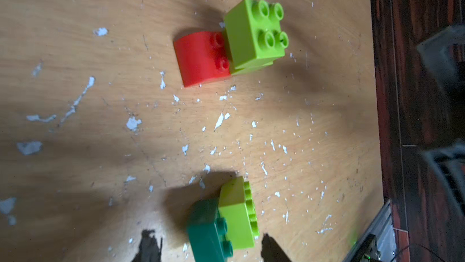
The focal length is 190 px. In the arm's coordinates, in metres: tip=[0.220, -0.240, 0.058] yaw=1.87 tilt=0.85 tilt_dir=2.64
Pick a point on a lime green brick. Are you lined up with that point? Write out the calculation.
Lime green brick: pixel (258, 42)
Spot straight below the gripper: (161, 220)
Offset right in the image ≈ 0.029 m
Offset up in the image ≈ 0.103 m
Image right, in the arm's axes = (cos(yaw), sin(yaw)) = (cos(1.87), sin(1.87)) = (-0.295, 0.956)
Image up, in the arm's axes = (-sin(yaw), cos(yaw)) = (-0.956, -0.295)
Move = offset right * image right + offset up * image up = 0.029 * (-0.295, 0.956) + 0.103 * (-0.956, -0.295) = (-0.107, -0.003) m
New position = tip + move = (0.220, -0.240) + (-0.107, -0.003) = (0.113, -0.243) m
Distance to move = sqrt((-0.107)^2 + (-0.003)^2) = 0.107 m
Lined up (within 0.02 m)? 0.107 >= 0.02, so no
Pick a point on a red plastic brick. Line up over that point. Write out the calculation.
Red plastic brick: pixel (203, 61)
Spot straight below the gripper: (161, 220)
Offset right in the image ≈ 0.020 m
Offset up in the image ≈ 0.105 m
Image right, in the arm's axes = (cos(yaw), sin(yaw)) = (cos(1.87), sin(1.87)) = (-0.295, 0.956)
Image up, in the arm's axes = (-sin(yaw), cos(yaw)) = (-0.956, -0.295)
Move = offset right * image right + offset up * image up = 0.020 * (-0.295, 0.956) + 0.105 * (-0.956, -0.295) = (-0.106, -0.012) m
New position = tip + move = (0.220, -0.240) + (-0.106, -0.012) = (0.114, -0.252) m
Distance to move = sqrt((-0.106)^2 + (-0.012)^2) = 0.107 m
Lined up before the move (within 0.02 m)? 0.107 >= 0.02, so no
